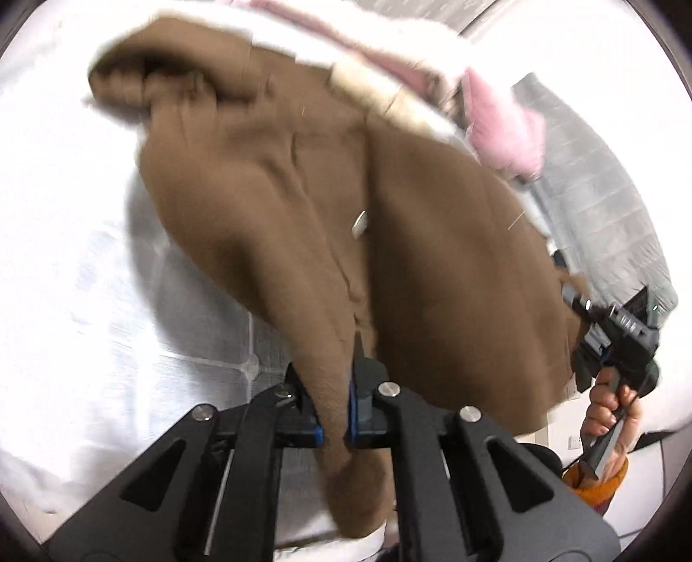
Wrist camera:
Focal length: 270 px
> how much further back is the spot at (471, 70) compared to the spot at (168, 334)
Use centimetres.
54.4
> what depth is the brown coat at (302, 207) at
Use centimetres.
15.2
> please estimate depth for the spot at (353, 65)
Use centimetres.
34.2
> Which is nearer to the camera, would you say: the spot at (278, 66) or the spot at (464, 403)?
spot at (464, 403)
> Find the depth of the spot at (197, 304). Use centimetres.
14.5
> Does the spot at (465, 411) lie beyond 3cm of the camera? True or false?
true
